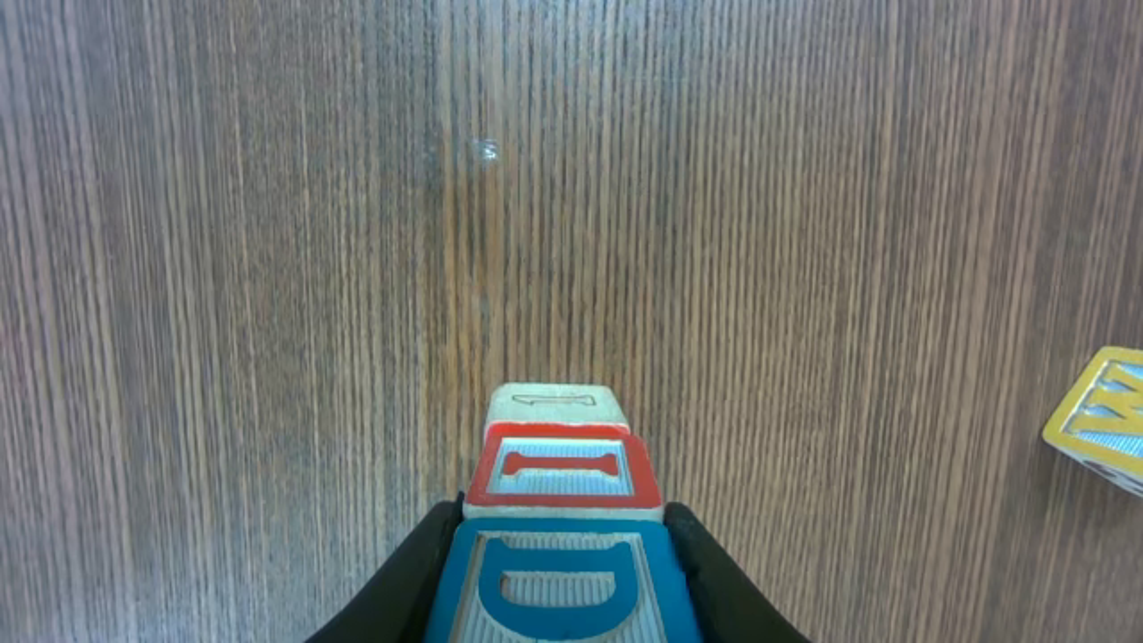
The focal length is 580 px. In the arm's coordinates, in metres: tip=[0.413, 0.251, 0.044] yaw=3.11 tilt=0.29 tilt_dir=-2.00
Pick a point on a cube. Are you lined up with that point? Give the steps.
Cube: at (554, 579)
Going straight down, the gripper lands at: (542, 421)
Gap right in the picture ≈ -0.003 m
Gap up in the picture ≈ 0.006 m (measured in the arm's xy plane; from this camera angle, the point appears below the landing spot)
Picture right, in the arm's axes = (cos(yaw), sin(yaw)) = (cos(3.11), sin(3.11)) = (-1.000, 0.032)
Picture up, in the arm's axes = (-sin(yaw), cos(yaw)) = (-0.032, -1.000)
Move = gap right * picture right + gap up * picture up = -0.003 * (-1.000, 0.032) + 0.006 * (-0.032, -1.000) = (0.003, -0.006) m
New position = tip + move = (0.413, 0.251) + (0.003, -0.006) = (0.416, 0.245) m
Length of the move = sqrt(0.003^2 + (-0.006)^2) = 0.007 m
Lined up (within 0.02 m)? 0.007 < 0.02, so yes
